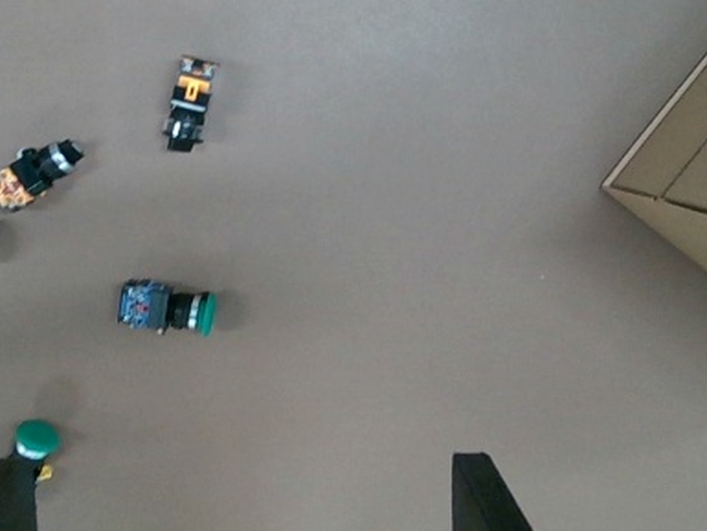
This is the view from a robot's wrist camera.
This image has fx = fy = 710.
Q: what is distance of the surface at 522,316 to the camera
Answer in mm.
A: 651
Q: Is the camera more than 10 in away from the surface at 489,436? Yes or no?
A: Yes.
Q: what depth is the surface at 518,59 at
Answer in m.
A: 0.595
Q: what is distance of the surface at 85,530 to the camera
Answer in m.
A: 0.657
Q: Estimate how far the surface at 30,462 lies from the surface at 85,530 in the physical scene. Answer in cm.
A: 9.4
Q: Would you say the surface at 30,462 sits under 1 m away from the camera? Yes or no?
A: Yes.
